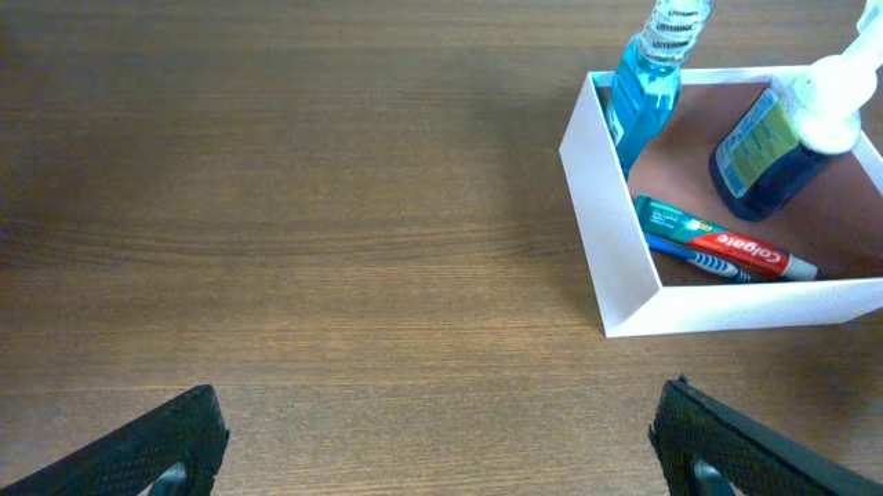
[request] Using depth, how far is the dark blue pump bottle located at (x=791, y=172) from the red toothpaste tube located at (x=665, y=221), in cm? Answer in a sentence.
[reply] Taking depth into account, the dark blue pump bottle located at (x=791, y=172) and the red toothpaste tube located at (x=665, y=221) are 9.5 cm apart.
